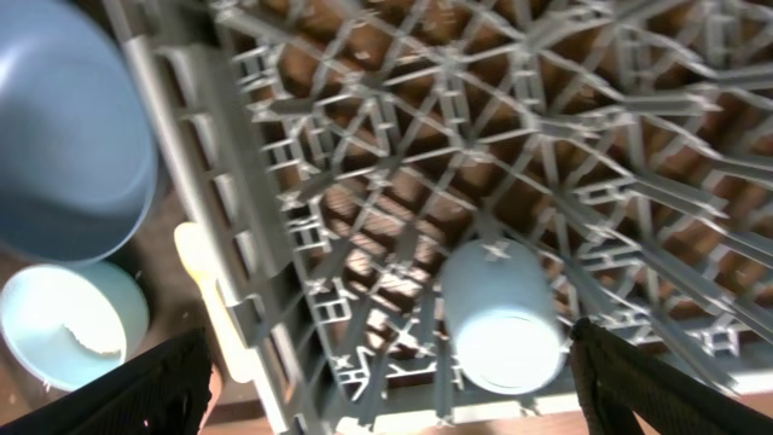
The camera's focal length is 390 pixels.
Tell me the gap between the fingertips and the dishwasher rack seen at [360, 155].
Around 21.4cm to the dishwasher rack.
